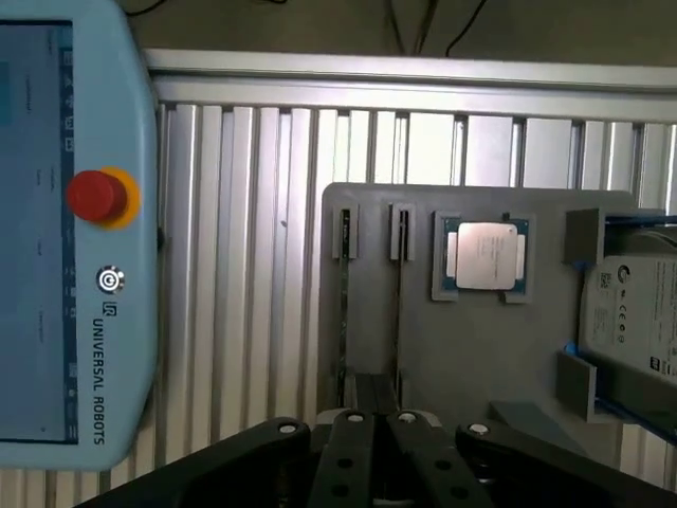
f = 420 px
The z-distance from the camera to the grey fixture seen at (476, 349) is 278mm.
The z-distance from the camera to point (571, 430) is 279mm.
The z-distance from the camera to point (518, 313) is 276mm.
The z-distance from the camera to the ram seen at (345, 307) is 278mm.
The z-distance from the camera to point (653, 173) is 279mm.
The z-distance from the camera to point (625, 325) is 226mm.
